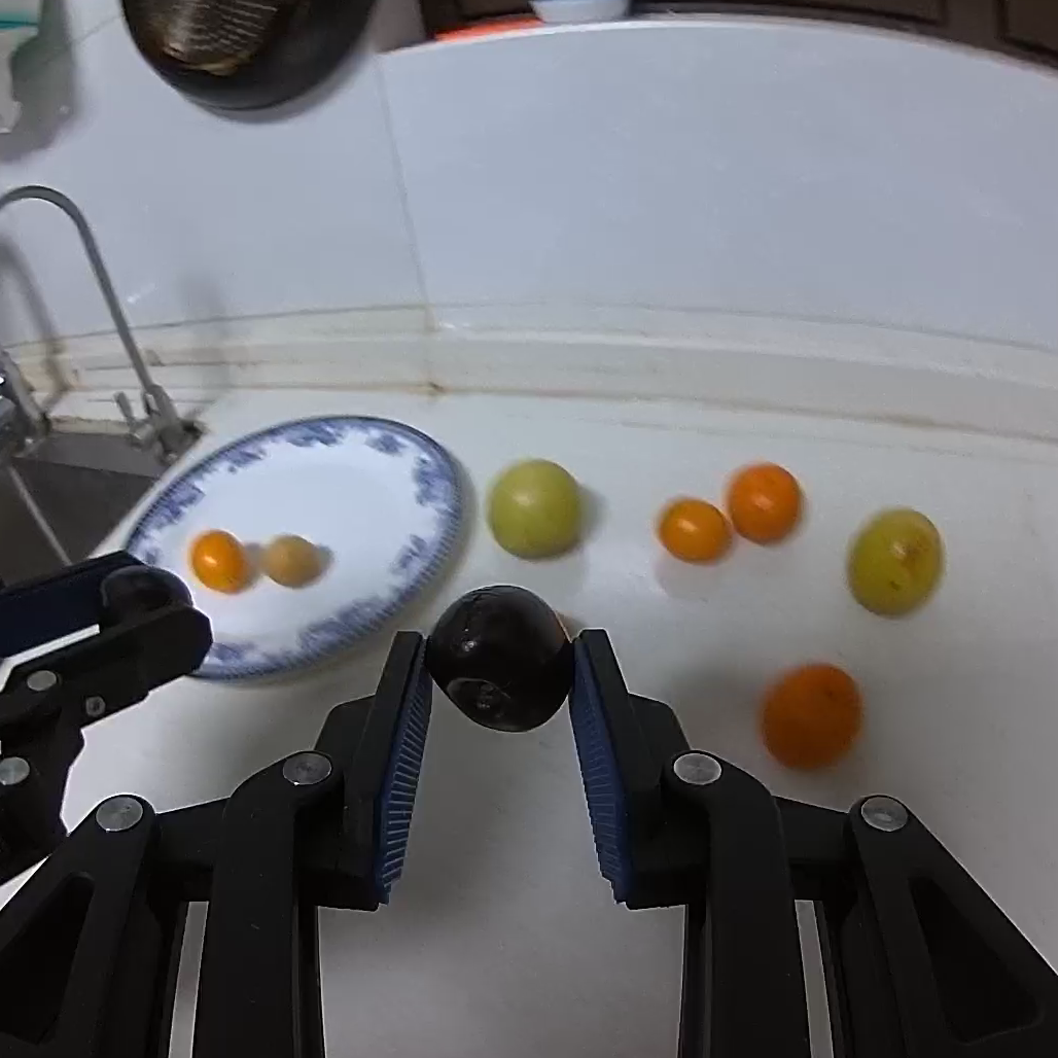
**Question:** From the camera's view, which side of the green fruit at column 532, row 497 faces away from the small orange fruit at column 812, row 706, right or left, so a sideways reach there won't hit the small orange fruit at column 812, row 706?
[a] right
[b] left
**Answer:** [b] left

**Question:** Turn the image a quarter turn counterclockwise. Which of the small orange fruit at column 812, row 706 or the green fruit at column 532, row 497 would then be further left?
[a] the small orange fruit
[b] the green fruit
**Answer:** [b] the green fruit

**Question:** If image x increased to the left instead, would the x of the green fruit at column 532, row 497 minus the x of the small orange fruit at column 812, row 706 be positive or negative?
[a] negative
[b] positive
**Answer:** [b] positive

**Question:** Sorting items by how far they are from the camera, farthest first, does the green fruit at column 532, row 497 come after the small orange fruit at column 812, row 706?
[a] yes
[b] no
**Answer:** [b] no

